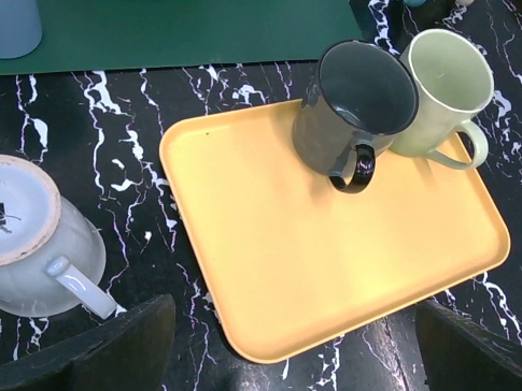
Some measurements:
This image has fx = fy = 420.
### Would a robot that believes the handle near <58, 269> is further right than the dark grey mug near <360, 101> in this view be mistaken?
yes

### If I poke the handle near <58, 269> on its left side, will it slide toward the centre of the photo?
yes

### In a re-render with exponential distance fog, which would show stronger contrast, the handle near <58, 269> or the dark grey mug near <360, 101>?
the handle

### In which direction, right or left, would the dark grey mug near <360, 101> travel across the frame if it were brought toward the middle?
left

